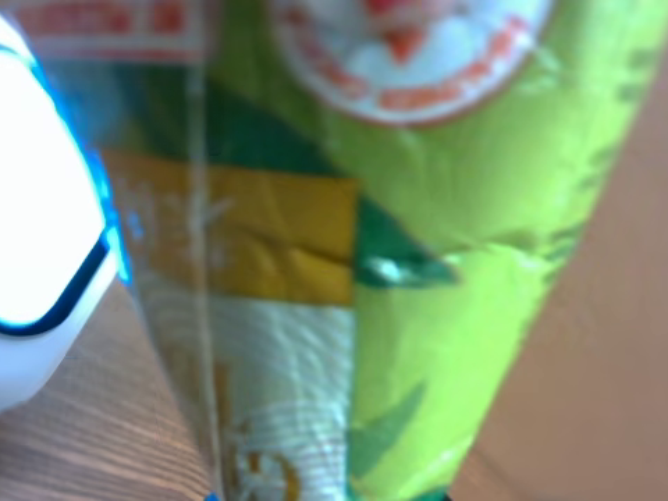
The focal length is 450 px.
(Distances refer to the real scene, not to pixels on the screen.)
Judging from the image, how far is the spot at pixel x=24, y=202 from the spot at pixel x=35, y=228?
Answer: Straight-line distance, the spot at pixel x=24, y=202 to the spot at pixel x=35, y=228: 0.9cm.
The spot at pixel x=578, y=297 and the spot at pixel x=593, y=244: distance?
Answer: The vector from the spot at pixel x=578, y=297 to the spot at pixel x=593, y=244 has a length of 5.1cm.
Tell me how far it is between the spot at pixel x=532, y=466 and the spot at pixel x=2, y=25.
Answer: The Euclidean distance from the spot at pixel x=532, y=466 to the spot at pixel x=2, y=25 measures 59.7cm.
